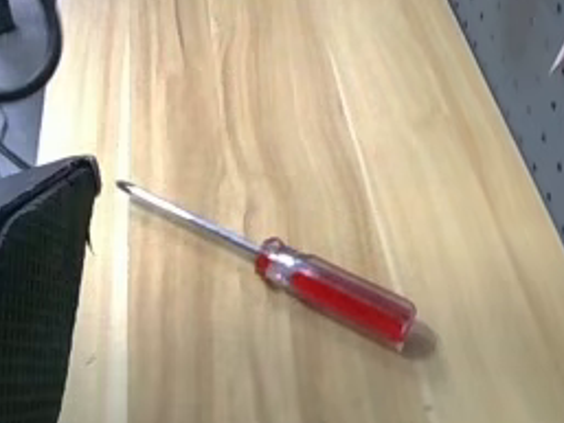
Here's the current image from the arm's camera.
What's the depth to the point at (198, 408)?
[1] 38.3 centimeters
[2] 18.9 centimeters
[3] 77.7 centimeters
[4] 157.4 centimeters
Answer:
1
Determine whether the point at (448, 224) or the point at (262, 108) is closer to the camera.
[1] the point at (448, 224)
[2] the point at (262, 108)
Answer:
1
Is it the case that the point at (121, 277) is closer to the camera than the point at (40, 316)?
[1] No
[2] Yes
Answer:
1
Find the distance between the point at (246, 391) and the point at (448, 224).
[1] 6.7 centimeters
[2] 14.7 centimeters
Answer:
2
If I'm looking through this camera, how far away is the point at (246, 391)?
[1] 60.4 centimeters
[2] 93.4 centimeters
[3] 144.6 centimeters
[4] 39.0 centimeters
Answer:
4
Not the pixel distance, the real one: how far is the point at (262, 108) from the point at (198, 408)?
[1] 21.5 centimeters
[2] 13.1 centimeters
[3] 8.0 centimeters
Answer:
1
